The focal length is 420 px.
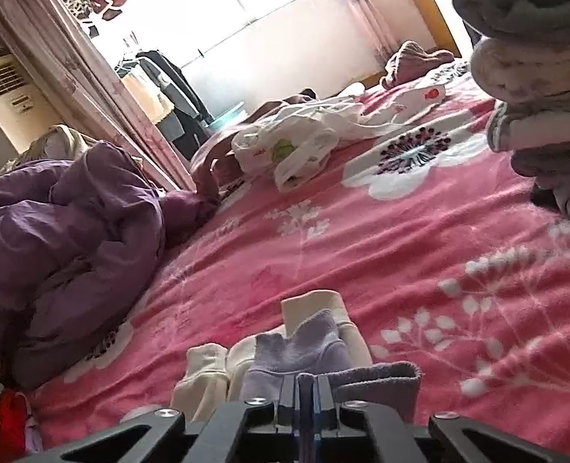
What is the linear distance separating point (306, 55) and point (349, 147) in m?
2.84

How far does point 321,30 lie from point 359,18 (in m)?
0.32

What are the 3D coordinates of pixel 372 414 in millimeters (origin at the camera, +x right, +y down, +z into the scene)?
(20, 41, 86)

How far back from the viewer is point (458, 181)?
17.64 inches

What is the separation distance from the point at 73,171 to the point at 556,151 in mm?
872

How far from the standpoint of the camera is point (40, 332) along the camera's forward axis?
2.180ft

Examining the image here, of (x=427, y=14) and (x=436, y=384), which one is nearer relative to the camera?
(x=436, y=384)

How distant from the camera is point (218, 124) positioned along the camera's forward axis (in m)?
3.15

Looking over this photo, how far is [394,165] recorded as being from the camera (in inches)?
22.83

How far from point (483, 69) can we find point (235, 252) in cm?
45.0

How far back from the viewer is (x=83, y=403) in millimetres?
528

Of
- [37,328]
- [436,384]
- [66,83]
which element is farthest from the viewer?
[66,83]

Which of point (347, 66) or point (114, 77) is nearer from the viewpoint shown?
point (114, 77)

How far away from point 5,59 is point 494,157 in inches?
97.08

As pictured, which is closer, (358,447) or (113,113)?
(358,447)

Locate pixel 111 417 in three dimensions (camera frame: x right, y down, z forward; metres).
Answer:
(-0.216, 0.220, 0.441)

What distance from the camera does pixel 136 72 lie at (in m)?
2.63

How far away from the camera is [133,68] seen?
2649 millimetres

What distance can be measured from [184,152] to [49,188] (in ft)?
7.01

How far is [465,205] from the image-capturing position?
39.6 cm

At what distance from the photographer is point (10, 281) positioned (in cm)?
66.3

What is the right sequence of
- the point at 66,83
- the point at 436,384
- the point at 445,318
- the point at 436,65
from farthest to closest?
the point at 66,83
the point at 436,65
the point at 445,318
the point at 436,384

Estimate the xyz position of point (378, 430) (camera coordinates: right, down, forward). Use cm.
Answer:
(1.9, 4.0, 7.7)
